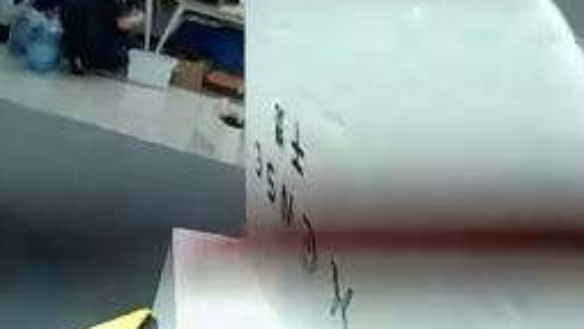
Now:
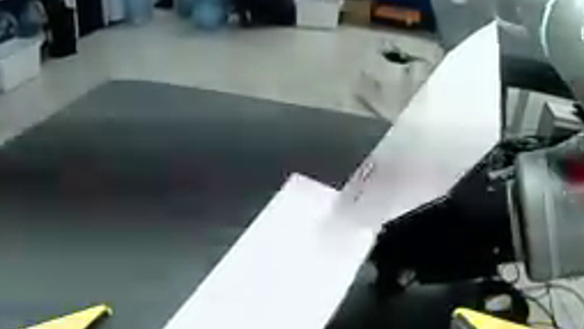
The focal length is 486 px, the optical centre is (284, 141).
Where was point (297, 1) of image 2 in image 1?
[131, 55]
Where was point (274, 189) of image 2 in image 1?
[170, 241]
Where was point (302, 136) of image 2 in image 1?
[187, 183]
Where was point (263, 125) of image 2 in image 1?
[140, 165]
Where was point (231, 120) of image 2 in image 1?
[102, 156]
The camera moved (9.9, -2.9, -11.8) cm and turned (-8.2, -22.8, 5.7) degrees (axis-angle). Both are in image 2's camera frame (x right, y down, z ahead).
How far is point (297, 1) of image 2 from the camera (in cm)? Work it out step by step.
In image 1: (131, 55)
Lens distortion: too large to triangulate
Depth ~ 408.3 cm
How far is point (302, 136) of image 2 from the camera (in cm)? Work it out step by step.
In image 1: (187, 183)
Lens distortion: small
Corrected for the turn = (187, 183) rotated by (8.2, 22.8, -5.7) degrees = (384, 112)
Disparity in x = 384 - 302 = 82 px
Pixels from centre = 384 - 284 = 100 px
Depth = (focal length * move right - pixels from centre * move ahead) / disparity = (486 * 9.9 - 100 * (-11.8)) / 82 = (4811.4 - (-1180)) / 82 = 5991.4 / 82 = 73.1 cm
